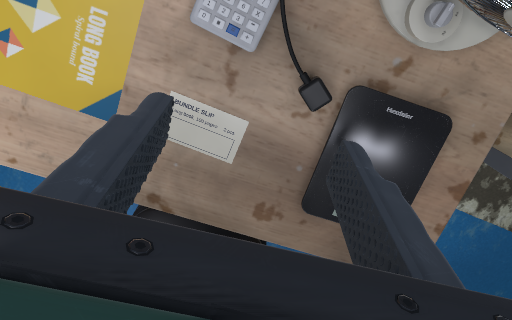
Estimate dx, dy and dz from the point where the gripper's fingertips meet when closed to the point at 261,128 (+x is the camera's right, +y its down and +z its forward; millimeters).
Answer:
(10, -39, 407)

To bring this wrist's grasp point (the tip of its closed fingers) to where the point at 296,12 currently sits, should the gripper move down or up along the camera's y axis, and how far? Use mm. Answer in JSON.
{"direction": "up", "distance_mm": 195}

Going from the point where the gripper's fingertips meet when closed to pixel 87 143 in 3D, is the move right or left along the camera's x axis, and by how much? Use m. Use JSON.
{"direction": "left", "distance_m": 0.050}

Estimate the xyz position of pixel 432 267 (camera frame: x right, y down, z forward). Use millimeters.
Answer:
(48, 29, 105)

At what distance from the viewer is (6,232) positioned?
2.44 inches

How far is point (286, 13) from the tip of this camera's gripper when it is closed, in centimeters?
40.0

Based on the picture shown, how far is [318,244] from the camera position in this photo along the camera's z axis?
66.6 centimetres

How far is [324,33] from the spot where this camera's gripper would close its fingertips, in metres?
0.407

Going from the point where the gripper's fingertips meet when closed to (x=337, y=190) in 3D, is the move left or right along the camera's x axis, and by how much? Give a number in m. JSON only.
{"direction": "right", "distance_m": 0.038}

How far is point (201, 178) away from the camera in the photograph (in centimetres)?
62.2

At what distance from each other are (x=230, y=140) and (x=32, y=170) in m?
0.324

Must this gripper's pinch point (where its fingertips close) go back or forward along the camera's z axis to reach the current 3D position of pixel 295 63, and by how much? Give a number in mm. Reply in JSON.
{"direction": "forward", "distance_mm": 337}

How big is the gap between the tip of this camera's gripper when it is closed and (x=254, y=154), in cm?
42.2

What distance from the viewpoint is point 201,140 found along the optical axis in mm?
599

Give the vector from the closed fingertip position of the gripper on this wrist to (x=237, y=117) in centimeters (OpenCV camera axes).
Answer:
(-2.7, -5.5, 40.0)

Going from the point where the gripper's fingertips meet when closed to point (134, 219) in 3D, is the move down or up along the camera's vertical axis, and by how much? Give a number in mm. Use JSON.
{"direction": "down", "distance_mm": 21}

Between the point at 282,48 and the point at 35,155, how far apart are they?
42.0 cm

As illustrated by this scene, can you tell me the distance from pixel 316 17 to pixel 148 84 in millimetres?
260

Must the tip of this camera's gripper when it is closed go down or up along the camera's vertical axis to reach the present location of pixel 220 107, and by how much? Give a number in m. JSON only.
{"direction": "up", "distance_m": 0.070}

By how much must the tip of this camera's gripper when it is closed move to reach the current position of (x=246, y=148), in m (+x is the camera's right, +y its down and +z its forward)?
(-0.014, -0.009, 0.418)
